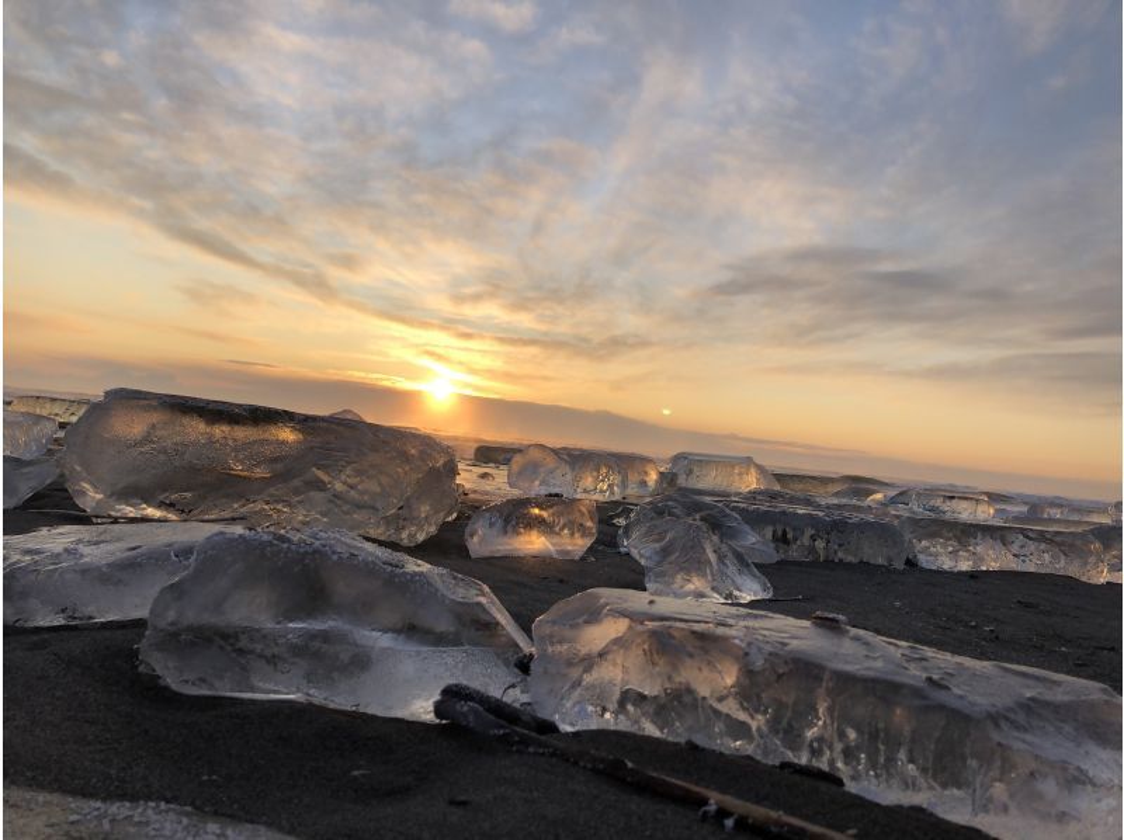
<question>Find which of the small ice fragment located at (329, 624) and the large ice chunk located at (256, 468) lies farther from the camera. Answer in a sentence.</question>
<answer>From the camera's viewpoint, the farther of the small ice fragment located at (329, 624) and the large ice chunk located at (256, 468) is the large ice chunk.</answer>
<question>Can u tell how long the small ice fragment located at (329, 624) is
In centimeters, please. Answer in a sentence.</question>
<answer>At full length, the small ice fragment located at (329, 624) measures close to 39.0 centimeters.</answer>
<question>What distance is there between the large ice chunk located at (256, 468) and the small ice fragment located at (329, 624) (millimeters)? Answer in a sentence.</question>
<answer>Going straight from the large ice chunk located at (256, 468) to the small ice fragment located at (329, 624) covers 760 millimeters.</answer>
